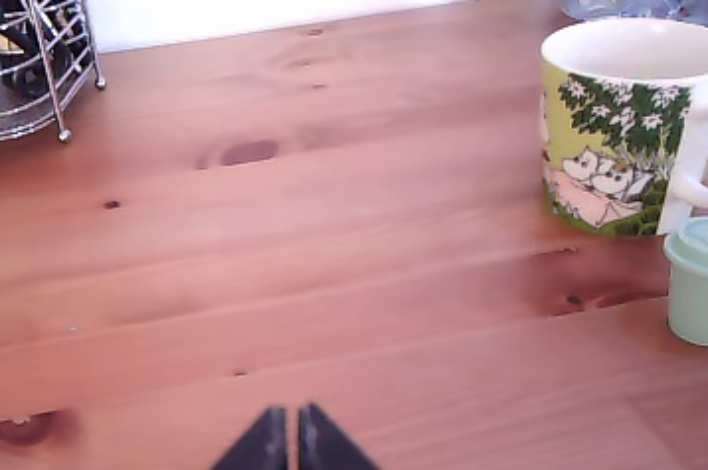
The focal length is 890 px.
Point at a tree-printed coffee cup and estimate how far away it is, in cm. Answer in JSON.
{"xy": [635, 89], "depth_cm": 37.7}
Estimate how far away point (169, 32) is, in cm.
71.0
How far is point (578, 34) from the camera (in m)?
0.432
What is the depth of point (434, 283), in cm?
40.0
